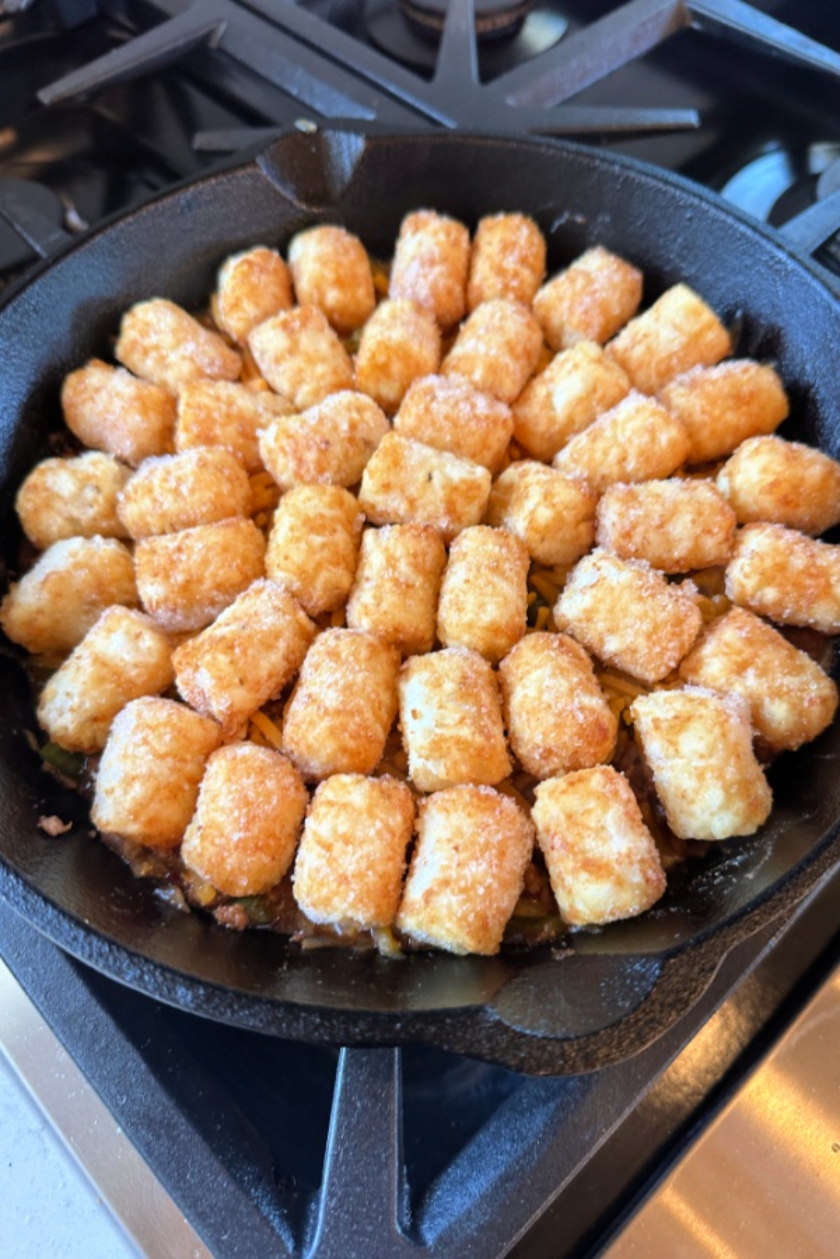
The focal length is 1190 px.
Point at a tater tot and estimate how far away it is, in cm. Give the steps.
Pixel: (465, 869)
Opposite edges: (445, 949), (487, 786)
Apparent span = √((487 − 445)² + (949 − 786)²) = 168 px
True span ≈ 3.0 cm
Distance = focal length × true span ÷ apparent span = 1190 × 3.0 ÷ 168 = 21.2 cm
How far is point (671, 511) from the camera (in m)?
0.247
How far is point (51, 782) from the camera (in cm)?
23.3
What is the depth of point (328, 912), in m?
0.214
